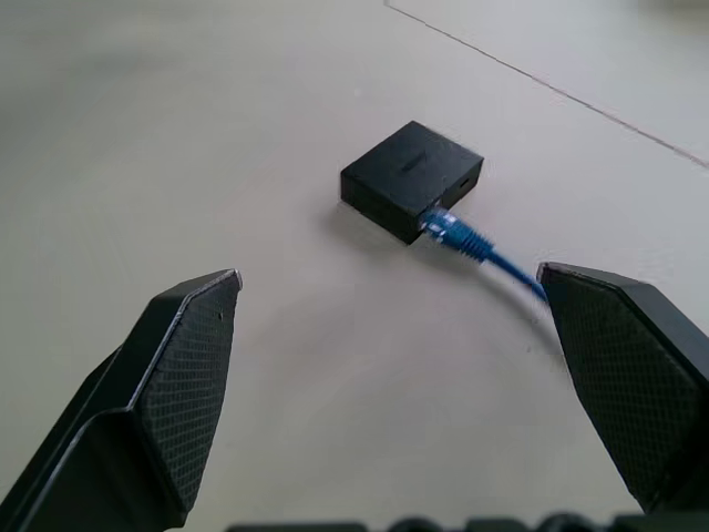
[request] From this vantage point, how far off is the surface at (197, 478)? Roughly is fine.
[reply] Maybe 0.07 m.
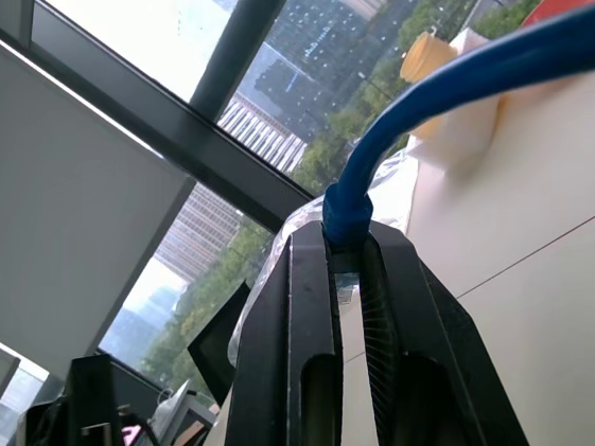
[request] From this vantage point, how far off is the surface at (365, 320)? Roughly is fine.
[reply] Maybe 0.08 m.
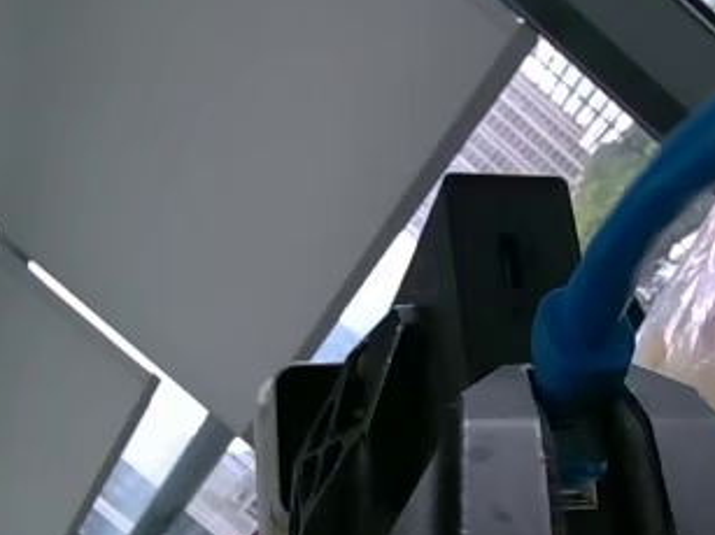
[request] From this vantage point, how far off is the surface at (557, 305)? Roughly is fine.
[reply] Maybe 0.08 m.
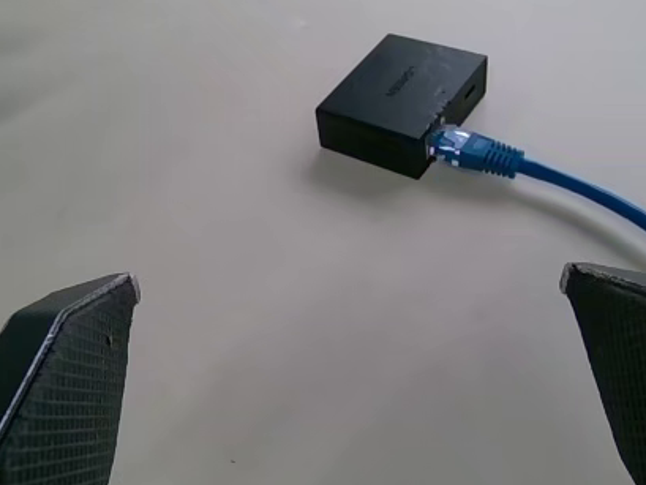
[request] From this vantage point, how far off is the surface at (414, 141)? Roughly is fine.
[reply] Maybe 0.21 m.
